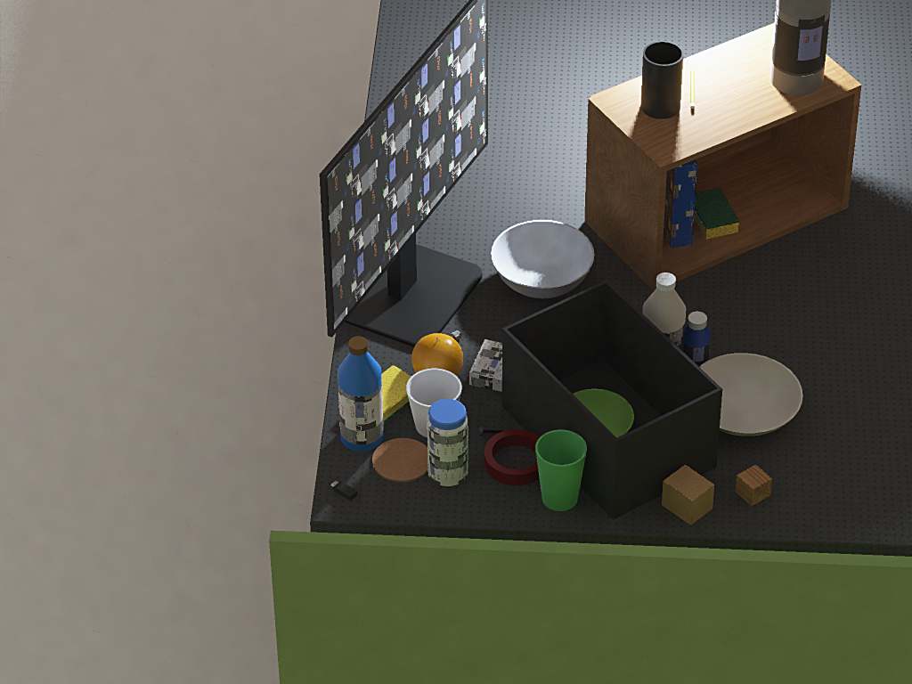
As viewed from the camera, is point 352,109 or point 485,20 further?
point 352,109

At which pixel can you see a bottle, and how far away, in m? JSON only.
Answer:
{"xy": [696, 338], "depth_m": 4.646}

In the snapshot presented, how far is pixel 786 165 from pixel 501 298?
596mm

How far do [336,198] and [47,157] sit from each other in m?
1.90

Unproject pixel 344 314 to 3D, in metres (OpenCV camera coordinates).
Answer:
(-0.176, -0.043, 4.600)

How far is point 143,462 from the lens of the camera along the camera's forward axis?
18.138 ft

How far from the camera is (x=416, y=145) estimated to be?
464.6 cm

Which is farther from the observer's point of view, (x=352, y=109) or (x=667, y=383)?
(x=352, y=109)

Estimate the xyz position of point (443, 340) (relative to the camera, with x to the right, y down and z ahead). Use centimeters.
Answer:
(-1.9, -0.2, 466.0)

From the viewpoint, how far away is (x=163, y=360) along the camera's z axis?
573.3 cm

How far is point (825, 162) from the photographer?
196.44 inches

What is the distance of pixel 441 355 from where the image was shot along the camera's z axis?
4.64 metres

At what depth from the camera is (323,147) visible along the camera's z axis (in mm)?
6209

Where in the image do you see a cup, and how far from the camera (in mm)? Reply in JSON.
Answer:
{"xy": [429, 393], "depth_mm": 4624}

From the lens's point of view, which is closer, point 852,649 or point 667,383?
point 852,649

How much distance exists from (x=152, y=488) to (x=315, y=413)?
358 millimetres

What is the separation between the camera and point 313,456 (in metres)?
5.54

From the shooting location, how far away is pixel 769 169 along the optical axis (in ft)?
16.61

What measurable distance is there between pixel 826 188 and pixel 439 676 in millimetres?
1295
